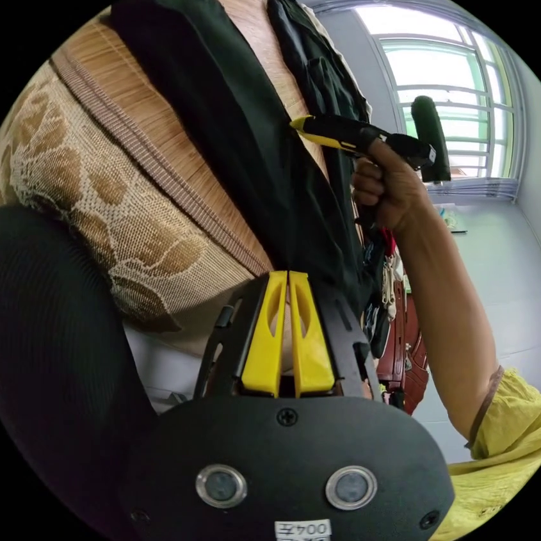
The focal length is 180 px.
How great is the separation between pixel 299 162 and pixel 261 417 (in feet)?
1.241

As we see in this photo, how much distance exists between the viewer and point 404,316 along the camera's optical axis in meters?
1.876

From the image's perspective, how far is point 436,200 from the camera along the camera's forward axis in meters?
2.506

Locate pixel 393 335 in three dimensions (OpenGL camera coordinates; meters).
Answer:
(1.448, -0.764, -1.737)

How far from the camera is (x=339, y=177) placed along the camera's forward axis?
1.902ft

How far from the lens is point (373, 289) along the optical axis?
119.7cm

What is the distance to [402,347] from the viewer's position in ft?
5.441

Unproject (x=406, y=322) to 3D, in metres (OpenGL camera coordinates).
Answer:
(1.783, -0.689, -1.893)

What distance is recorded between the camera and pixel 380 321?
54.64 inches

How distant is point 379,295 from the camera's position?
1.321 m

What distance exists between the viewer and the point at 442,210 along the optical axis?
241.9 centimetres

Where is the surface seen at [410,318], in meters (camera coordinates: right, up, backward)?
(1.872, -0.638, -1.904)

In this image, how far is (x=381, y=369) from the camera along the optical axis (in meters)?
1.522
